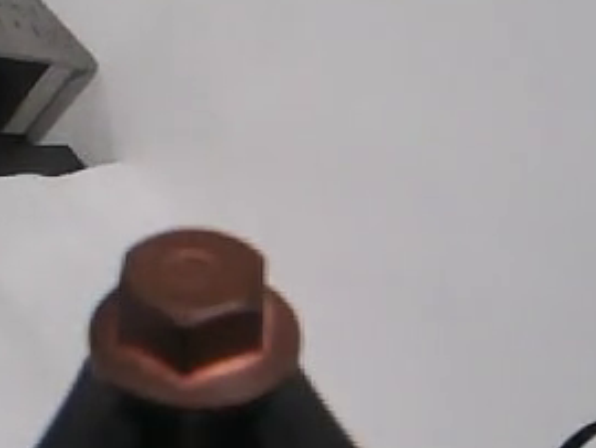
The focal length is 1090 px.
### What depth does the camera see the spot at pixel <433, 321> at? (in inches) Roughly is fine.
31 inches

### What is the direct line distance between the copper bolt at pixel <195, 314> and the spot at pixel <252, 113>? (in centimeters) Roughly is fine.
75 centimeters

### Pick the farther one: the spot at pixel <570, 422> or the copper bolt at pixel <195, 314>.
the spot at pixel <570, 422>

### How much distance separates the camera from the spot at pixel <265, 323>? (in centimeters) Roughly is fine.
11 centimeters

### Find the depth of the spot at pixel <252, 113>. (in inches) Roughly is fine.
33 inches

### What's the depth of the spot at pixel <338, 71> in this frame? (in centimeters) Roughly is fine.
81 centimeters

